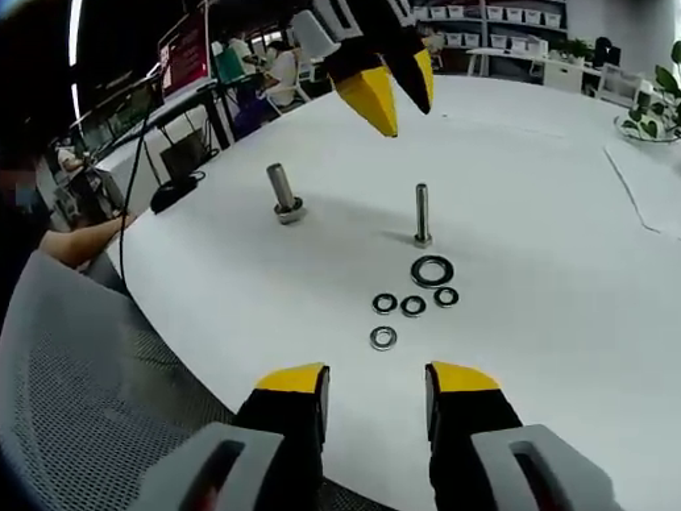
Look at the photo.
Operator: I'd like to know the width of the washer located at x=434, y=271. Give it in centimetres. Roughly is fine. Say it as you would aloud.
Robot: four centimetres
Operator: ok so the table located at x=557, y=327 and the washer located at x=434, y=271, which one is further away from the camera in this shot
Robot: the washer
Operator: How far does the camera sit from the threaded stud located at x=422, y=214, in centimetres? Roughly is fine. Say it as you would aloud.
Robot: twenty-three centimetres
